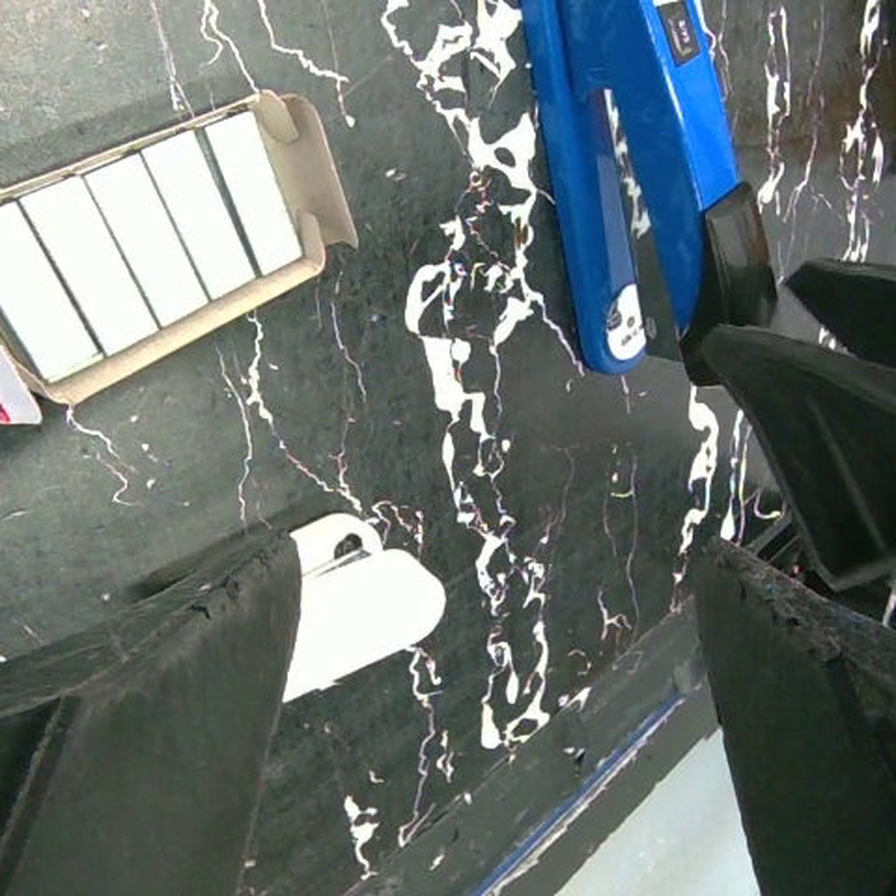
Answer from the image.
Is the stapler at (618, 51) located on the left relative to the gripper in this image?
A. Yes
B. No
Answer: B.
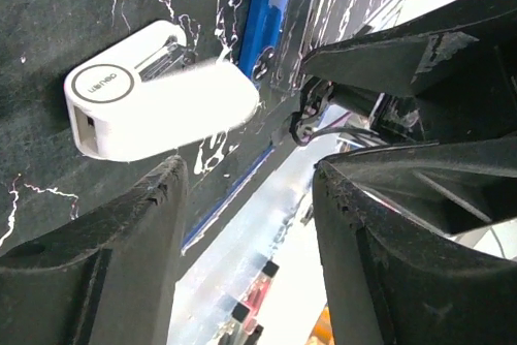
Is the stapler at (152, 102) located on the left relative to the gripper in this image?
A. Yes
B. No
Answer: A.
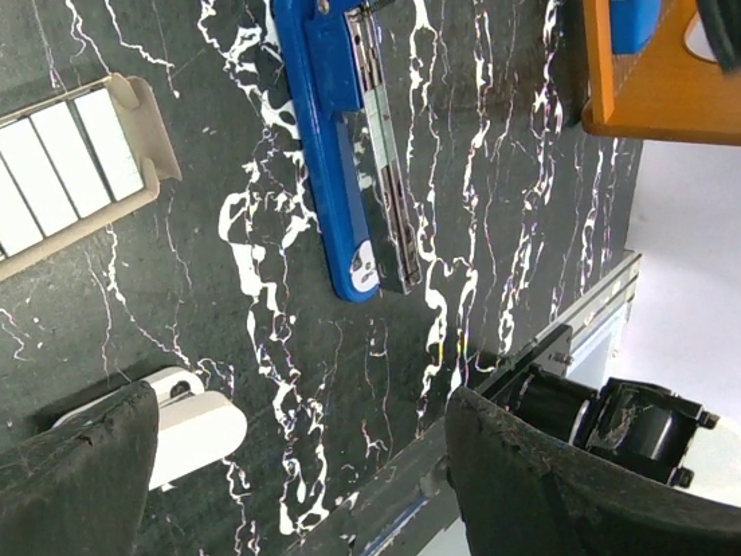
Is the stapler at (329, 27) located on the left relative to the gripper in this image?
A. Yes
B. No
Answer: B.
